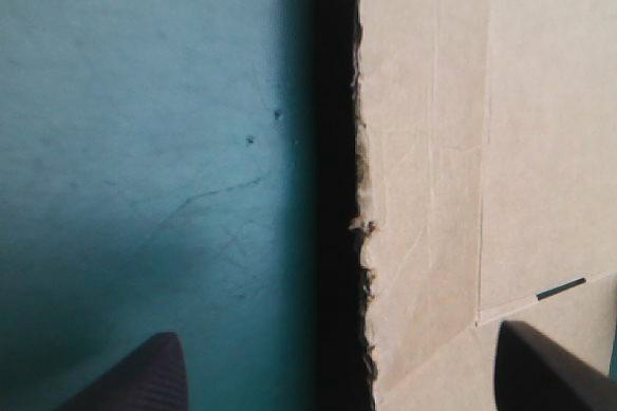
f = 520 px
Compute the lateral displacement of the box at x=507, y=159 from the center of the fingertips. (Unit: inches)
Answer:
right 3 in
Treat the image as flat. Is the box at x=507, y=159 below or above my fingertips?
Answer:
above
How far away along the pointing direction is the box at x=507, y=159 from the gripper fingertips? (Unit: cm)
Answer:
15 cm
